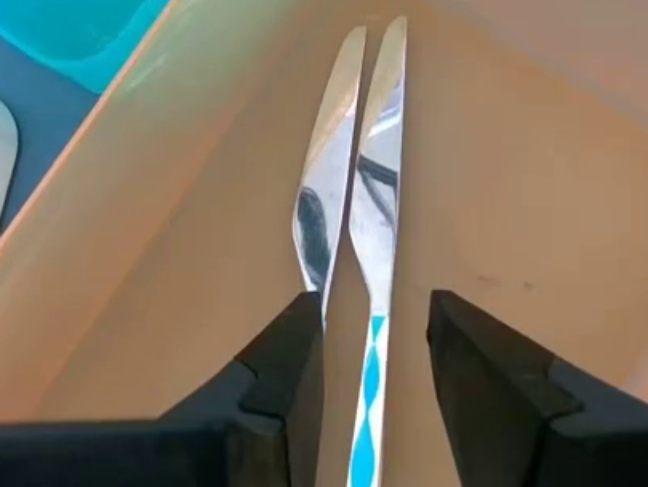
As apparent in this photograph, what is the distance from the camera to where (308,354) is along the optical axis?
2.93 inches

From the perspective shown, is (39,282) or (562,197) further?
(562,197)

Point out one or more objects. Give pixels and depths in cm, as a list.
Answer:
- blue-patterned handle (368, 407): 17.7 cm

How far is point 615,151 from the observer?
18.1cm

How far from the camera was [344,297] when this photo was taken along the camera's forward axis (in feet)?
0.604

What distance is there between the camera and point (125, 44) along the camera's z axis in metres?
0.207

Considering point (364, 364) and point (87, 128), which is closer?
point (87, 128)

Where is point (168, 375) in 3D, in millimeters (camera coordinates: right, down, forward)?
(-56, 48, 189)

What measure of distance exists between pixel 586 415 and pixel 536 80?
0.516ft

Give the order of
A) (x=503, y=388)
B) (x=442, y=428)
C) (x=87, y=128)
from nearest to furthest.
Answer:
(x=503, y=388) < (x=87, y=128) < (x=442, y=428)

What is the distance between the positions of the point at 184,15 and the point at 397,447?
0.151 m

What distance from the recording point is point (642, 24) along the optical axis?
0.610 feet

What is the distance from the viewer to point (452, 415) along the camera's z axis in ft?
0.294

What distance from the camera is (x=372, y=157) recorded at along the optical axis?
186 mm

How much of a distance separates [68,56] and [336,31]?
0.361ft

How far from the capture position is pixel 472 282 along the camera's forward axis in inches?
7.14

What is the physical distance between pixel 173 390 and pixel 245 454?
0.532ft

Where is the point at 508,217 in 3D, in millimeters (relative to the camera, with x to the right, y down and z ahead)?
(65, -9, 183)
